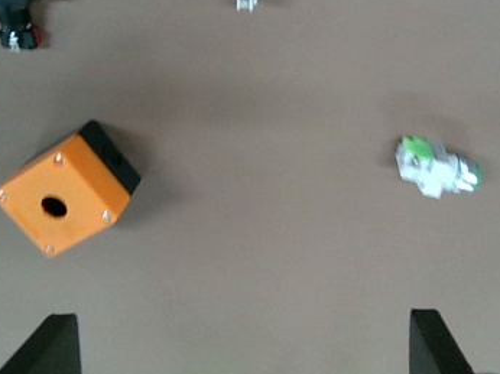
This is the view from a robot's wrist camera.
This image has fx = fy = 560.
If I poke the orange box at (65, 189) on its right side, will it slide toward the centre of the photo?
no

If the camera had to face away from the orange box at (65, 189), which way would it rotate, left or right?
right

